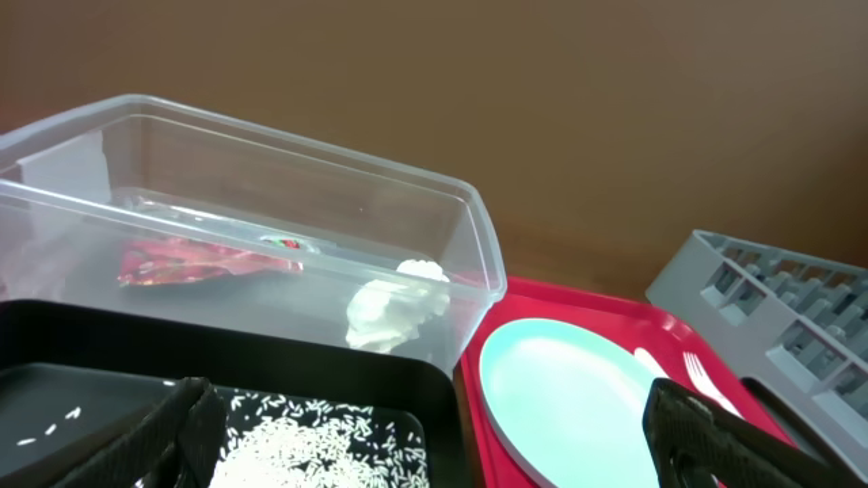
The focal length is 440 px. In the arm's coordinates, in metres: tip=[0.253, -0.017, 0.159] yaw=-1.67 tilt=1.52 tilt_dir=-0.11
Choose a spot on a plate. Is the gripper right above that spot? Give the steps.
Plate: pixel (564, 381)
Spot straight below the gripper: below the picture
Offset right in the picture: about 0.168 m
Offset up in the picture: about 0.206 m
Picture right, in the arm's axes = (cos(yaw), sin(yaw)) = (cos(-1.67), sin(-1.67)) = (-0.099, -0.995)
Picture up, in the arm's axes = (-sin(yaw), cos(yaw)) = (0.995, -0.099)
Move = offset right * picture right + offset up * picture up = 0.168 * (-0.099, -0.995) + 0.206 * (0.995, -0.099) = (0.188, -0.188) m
Target = tip + move = (0.253, -0.017) + (0.188, -0.188) = (0.441, -0.205) m
Distance to move = sqrt(0.188^2 + (-0.188)^2) = 0.266 m
Lined up (within 0.02 m)? 0.266 >= 0.02, so no
